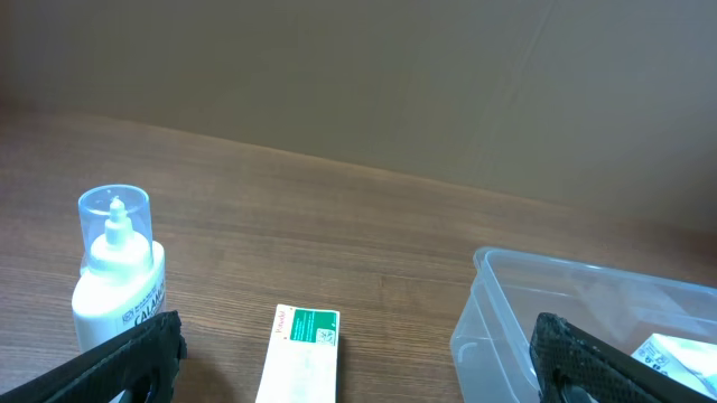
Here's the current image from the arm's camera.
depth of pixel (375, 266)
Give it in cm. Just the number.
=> 39.9
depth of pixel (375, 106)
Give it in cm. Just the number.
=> 55.9
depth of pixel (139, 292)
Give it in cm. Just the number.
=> 19.4
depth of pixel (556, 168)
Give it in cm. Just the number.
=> 62.6
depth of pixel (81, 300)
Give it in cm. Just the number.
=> 18.3
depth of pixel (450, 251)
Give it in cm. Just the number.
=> 46.1
